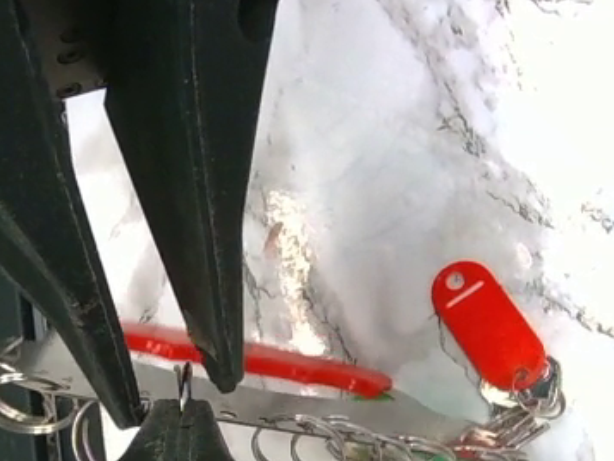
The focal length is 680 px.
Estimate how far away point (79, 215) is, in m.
0.116
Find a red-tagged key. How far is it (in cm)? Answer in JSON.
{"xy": [478, 313], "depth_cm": 22.9}
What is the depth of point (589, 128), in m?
0.225
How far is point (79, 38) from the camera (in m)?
0.141
